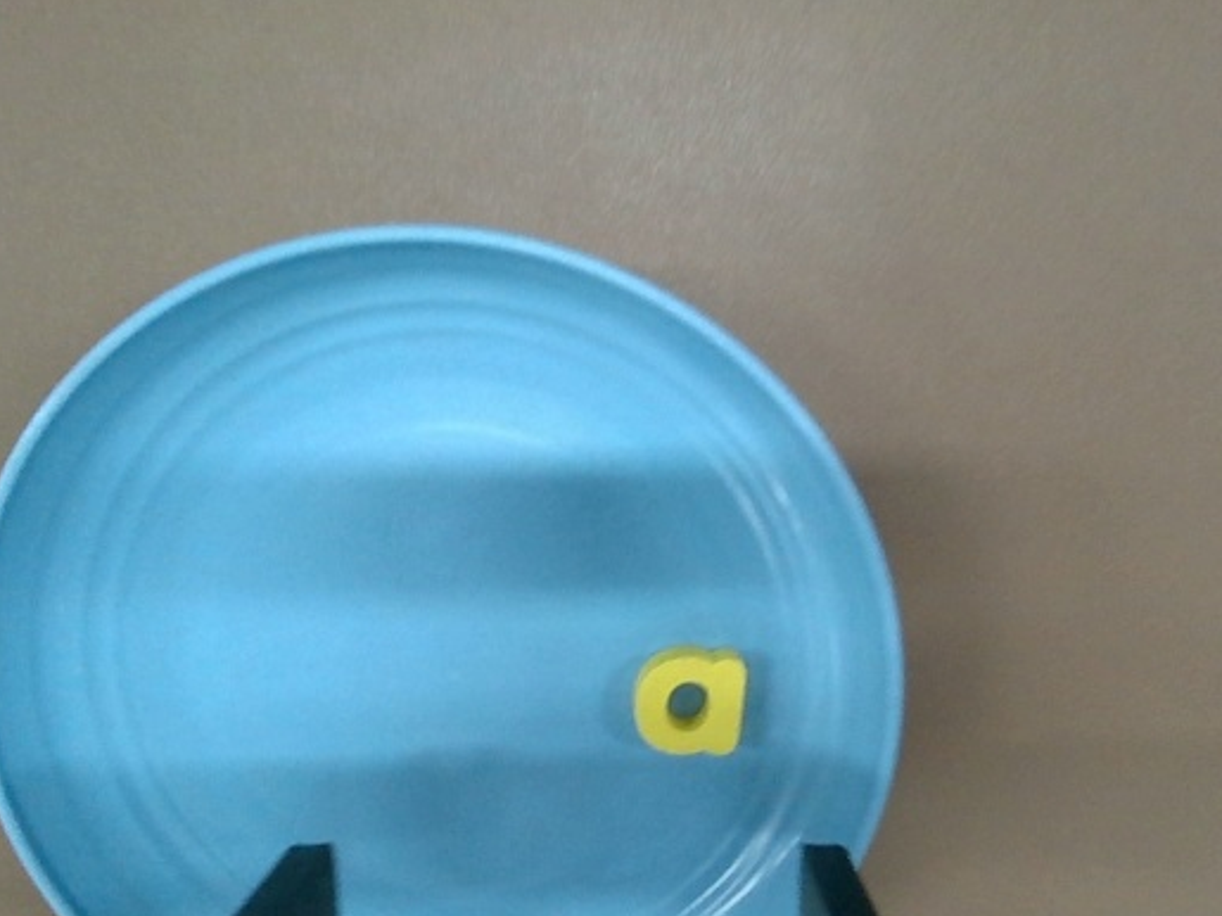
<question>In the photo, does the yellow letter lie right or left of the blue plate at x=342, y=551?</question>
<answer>Right</answer>
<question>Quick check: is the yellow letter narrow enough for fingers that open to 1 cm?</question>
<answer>No</answer>
